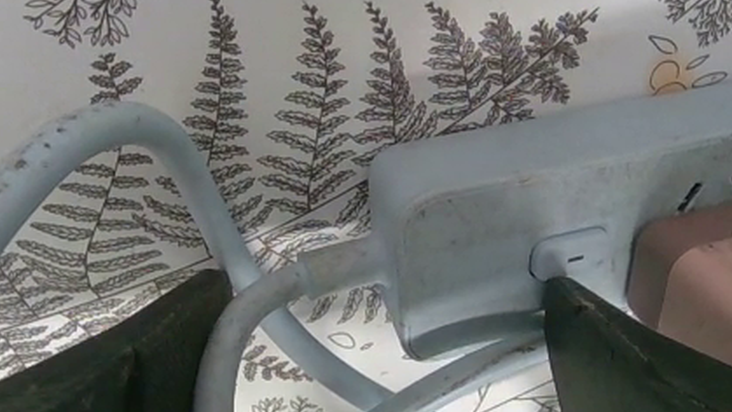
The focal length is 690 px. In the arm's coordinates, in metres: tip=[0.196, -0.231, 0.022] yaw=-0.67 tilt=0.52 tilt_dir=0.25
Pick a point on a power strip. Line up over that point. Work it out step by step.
Power strip: pixel (467, 203)
Where the gripper would land: (386, 286)
Error right in the picture ≈ 0.013 m
Error up in the picture ≈ 0.024 m
Picture right, in the arm's axes = (cos(yaw), sin(yaw)) = (cos(-0.67), sin(-0.67)) = (0.784, -0.621)
Picture up, in the arm's axes = (-sin(yaw), cos(yaw)) = (0.621, 0.784)
Move = error right · picture right + error up · picture up = 0.013 · (0.784, -0.621) + 0.024 · (0.621, 0.784) = (0.025, 0.011) m
Target = tip + move = (0.196, -0.231) + (0.025, 0.011) = (0.221, -0.220) m
Distance to move = √(0.025² + 0.011²) = 0.027 m
Lined up to begin with (within 0.02 m)? 0.027 ≥ 0.02, so no
